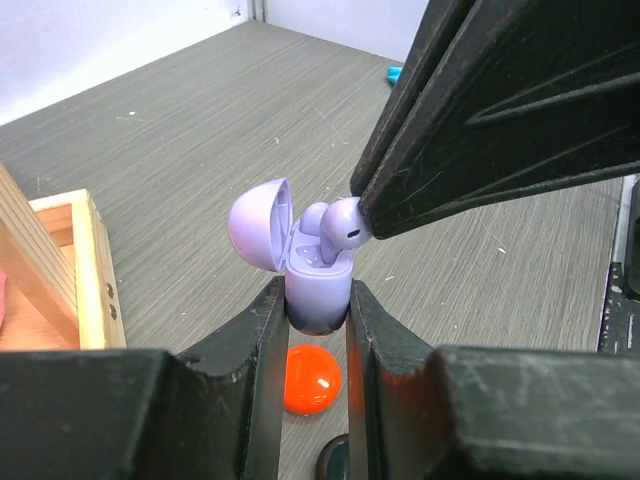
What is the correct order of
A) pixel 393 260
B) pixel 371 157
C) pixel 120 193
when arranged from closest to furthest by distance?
pixel 371 157 → pixel 393 260 → pixel 120 193

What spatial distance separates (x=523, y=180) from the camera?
9.7cm

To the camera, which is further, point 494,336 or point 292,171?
point 292,171

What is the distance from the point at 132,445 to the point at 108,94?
651 mm

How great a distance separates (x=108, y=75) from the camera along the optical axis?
0.604m

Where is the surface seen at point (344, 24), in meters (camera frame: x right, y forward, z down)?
(0.047, 0.751, -0.419)

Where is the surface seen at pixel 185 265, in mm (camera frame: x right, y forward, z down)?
(-124, 360, 22)

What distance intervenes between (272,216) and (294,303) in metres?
0.026

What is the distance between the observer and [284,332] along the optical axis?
0.126m

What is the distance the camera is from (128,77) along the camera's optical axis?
1.984ft

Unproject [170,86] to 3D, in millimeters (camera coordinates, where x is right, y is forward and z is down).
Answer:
(-226, 589, -235)

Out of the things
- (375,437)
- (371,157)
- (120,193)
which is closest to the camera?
(375,437)

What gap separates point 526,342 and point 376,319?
27.7 centimetres

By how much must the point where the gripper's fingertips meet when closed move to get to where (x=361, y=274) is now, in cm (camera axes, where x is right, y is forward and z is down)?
(4.0, 21.2, 1.4)

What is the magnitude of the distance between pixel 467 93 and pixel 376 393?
0.207 feet

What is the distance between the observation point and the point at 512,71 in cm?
7.9

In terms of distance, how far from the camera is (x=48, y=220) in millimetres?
337

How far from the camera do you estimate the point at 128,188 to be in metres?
0.429

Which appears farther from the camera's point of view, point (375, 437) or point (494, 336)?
point (494, 336)

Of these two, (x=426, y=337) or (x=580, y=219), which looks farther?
(x=580, y=219)

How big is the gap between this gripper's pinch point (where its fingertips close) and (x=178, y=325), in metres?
0.209

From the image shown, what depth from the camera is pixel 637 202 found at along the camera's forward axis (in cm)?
44.1

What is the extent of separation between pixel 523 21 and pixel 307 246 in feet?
0.249

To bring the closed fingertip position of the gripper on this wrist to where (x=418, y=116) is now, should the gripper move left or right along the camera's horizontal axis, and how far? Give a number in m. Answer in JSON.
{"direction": "right", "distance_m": 0.025}

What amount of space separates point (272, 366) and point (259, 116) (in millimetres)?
498

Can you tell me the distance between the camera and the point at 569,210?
436 millimetres

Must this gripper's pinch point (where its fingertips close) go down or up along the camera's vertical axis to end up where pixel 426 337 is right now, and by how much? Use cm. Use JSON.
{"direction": "down", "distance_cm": 6.2}
